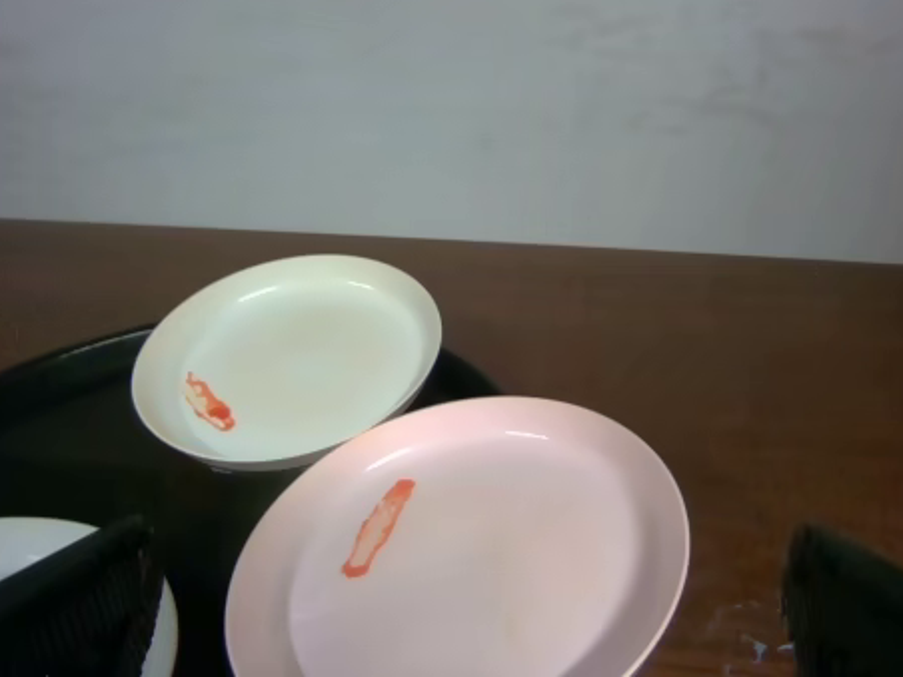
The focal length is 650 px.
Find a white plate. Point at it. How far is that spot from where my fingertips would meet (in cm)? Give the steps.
Where the fingertips would meet: at (466, 553), depth ≈ 9.5 cm
White plate: at (506, 574), depth ≈ 26.9 cm
Ahead = object depth - fingertip depth = 26.9 - 9.5 = 17.4 cm
Right of the fingertips ≈ 1.6 cm
Down from the fingertips ≈ 7.3 cm
Straight-line distance = √(ahead² + right² + down²) = √(17.4² + 1.6² + 7.3²) = 18.9 cm
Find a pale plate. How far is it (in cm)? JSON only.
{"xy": [302, 340], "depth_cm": 43.6}
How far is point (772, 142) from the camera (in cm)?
54.5
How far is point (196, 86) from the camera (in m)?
0.596
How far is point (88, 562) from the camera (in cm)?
7.9
